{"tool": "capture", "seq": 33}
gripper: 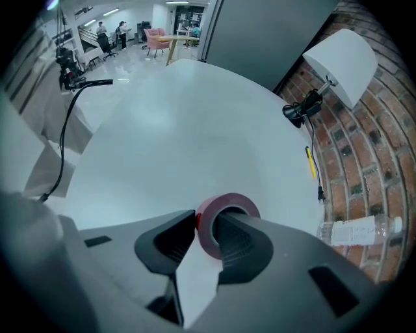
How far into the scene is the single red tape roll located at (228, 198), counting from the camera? 9.9 cm
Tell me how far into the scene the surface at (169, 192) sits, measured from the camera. 11.7 cm
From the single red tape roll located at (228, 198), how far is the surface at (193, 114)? 15.5 cm
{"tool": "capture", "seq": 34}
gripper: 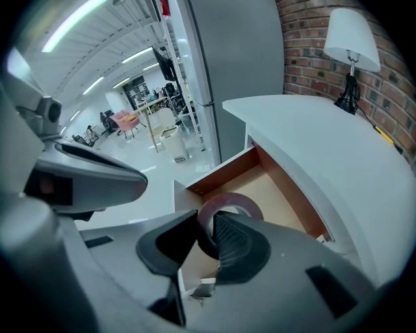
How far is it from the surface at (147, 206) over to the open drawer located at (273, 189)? 114.6 cm
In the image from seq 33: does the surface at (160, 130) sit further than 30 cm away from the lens no
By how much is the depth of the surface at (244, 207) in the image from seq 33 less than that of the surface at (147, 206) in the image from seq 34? 81.8 cm
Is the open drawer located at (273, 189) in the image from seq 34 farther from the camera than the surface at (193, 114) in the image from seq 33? yes
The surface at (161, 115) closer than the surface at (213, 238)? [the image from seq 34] no
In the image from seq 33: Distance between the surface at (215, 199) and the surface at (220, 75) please 37.1 cm
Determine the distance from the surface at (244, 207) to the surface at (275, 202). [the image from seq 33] 9.6 cm
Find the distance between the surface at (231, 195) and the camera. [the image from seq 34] 9.8 cm
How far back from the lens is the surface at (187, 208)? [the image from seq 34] 28.8 cm
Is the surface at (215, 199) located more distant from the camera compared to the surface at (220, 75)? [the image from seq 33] no
